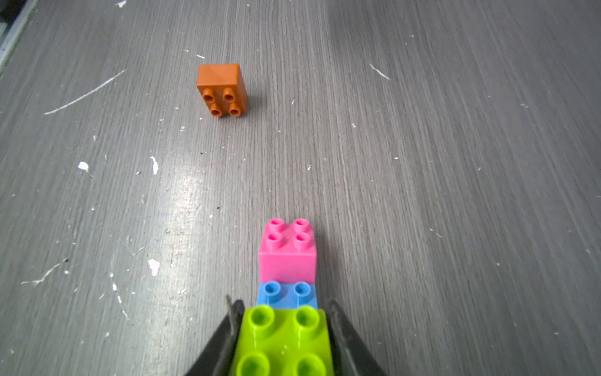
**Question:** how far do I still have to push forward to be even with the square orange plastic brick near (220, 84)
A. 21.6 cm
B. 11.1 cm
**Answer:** B

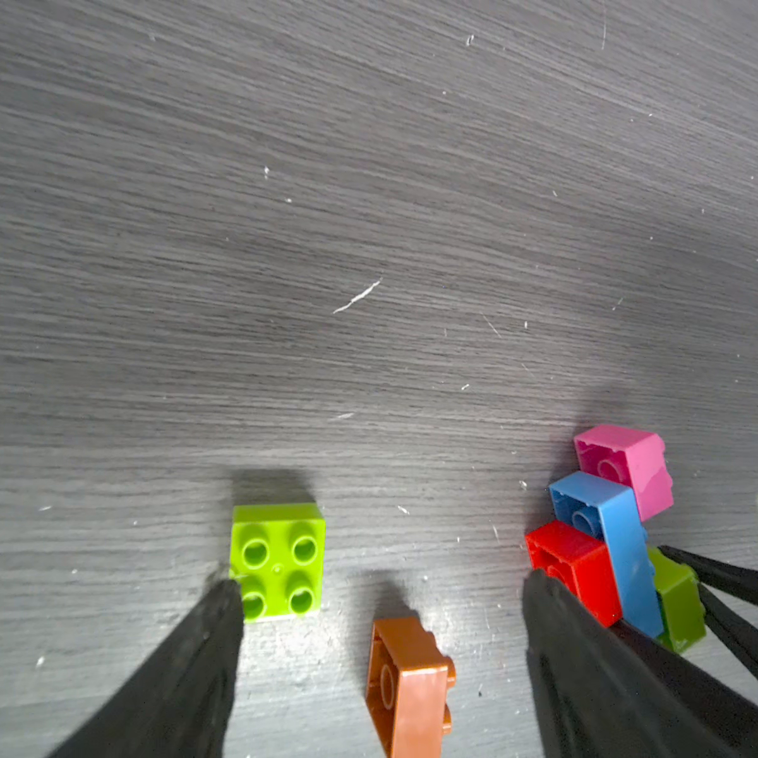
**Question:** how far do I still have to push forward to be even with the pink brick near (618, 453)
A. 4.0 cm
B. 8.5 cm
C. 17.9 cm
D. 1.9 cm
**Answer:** B

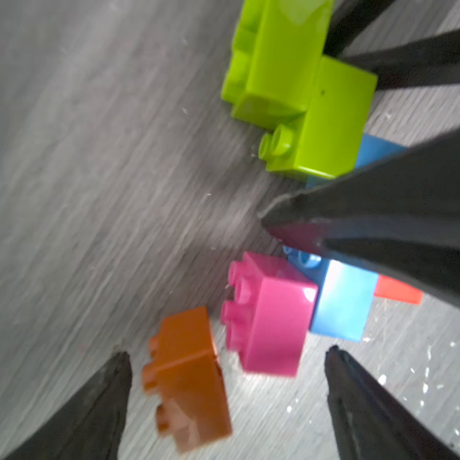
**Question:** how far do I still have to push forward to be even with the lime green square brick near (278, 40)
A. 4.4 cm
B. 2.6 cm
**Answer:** B

